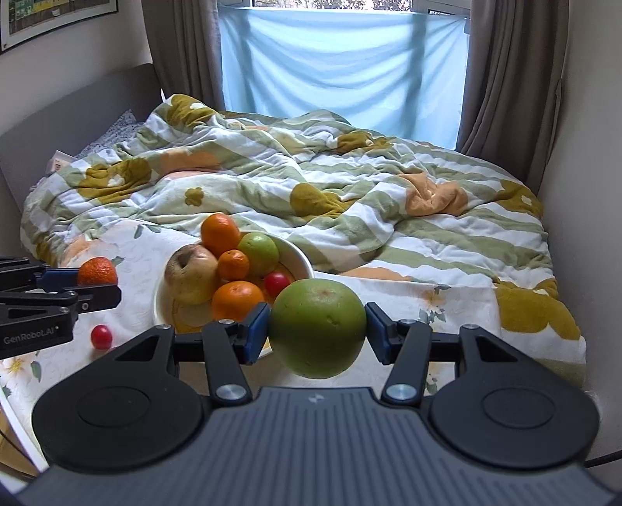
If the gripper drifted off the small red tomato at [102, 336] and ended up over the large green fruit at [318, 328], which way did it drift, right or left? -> right
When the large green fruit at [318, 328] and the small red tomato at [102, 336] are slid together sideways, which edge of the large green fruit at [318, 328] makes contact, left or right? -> left
